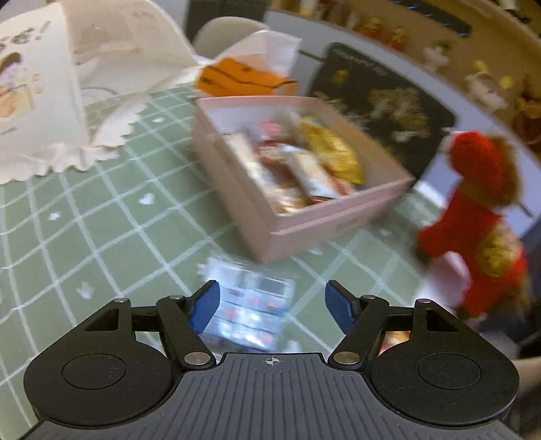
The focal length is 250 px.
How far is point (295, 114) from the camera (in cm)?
35.6
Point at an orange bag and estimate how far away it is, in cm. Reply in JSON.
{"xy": [243, 77], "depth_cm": 35.4}
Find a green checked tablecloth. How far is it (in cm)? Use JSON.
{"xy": [101, 220], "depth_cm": 20.5}
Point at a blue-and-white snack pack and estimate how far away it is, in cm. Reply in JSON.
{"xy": [248, 306], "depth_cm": 18.0}
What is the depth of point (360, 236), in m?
0.272
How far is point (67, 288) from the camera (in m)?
0.155
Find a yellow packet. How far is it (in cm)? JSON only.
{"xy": [332, 152], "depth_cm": 28.4}
